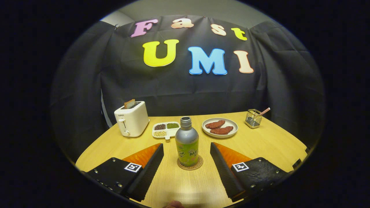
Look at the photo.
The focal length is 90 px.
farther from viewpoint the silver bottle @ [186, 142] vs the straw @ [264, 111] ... the straw
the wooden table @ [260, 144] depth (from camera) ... 12 inches
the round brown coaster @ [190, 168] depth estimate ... 10 inches
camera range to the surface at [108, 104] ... 25 inches
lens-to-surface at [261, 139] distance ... 13 inches
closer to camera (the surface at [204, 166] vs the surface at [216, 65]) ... the surface at [204, 166]
